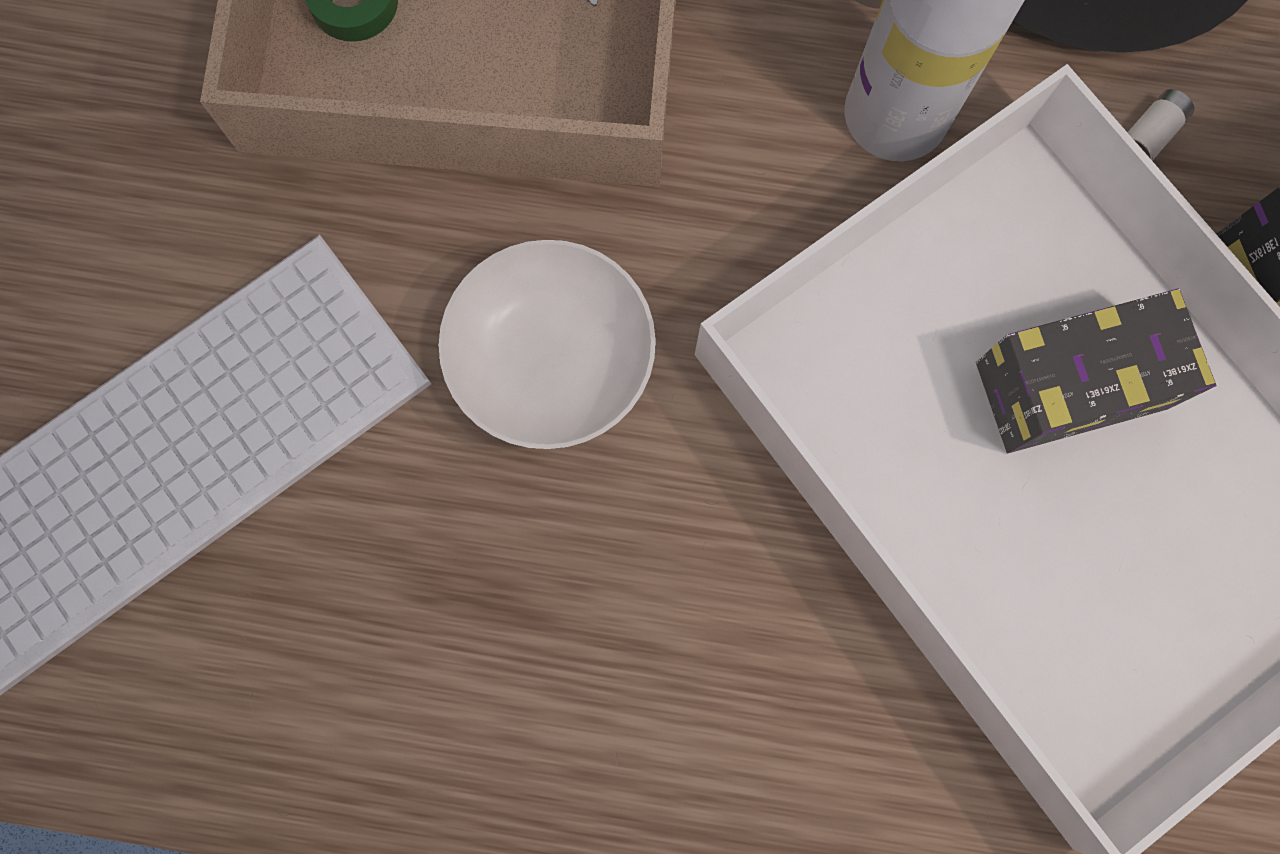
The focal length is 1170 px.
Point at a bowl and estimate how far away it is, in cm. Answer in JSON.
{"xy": [547, 344], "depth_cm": 80.2}
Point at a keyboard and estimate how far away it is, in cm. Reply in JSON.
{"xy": [187, 448], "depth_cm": 77.3}
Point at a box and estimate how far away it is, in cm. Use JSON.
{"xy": [1094, 370], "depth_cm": 73.0}
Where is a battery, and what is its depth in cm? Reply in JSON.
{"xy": [1162, 121], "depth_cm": 81.5}
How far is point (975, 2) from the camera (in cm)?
64.4
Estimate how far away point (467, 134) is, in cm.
77.3
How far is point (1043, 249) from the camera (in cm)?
82.0
